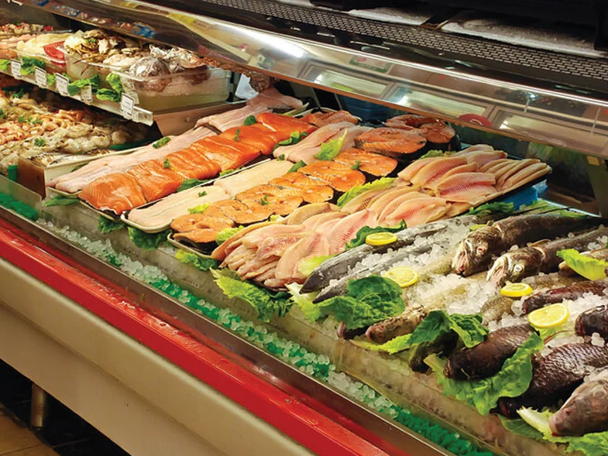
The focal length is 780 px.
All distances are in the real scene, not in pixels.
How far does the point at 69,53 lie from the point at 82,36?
7.6 inches

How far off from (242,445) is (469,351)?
0.92 meters

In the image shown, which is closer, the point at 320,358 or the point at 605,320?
the point at 605,320

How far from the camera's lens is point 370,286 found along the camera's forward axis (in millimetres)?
2406

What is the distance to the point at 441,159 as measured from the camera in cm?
342

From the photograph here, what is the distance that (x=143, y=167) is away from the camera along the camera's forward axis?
3.80m

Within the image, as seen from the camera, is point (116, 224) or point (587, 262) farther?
point (116, 224)

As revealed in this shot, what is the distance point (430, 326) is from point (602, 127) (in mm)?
712

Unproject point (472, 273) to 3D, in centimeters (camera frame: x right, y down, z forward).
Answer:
(54, 15, 253)

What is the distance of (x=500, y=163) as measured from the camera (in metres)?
3.32

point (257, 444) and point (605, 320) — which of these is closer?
point (605, 320)

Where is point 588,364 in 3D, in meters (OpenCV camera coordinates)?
(0.72, 0.34, 1.99)

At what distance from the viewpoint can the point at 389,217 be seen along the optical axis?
117 inches

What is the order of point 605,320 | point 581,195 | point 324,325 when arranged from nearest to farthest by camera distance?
point 605,320 → point 324,325 → point 581,195

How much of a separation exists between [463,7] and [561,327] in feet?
3.22

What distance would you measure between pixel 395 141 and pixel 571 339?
1772mm

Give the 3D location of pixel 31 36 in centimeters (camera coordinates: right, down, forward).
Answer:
(-178, -125, 512)

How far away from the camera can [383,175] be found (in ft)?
11.5

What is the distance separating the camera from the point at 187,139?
162 inches

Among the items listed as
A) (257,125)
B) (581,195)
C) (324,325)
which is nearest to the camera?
(324,325)

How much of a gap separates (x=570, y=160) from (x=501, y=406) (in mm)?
1459

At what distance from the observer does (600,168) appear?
2875 mm

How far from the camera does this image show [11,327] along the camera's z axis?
3933mm
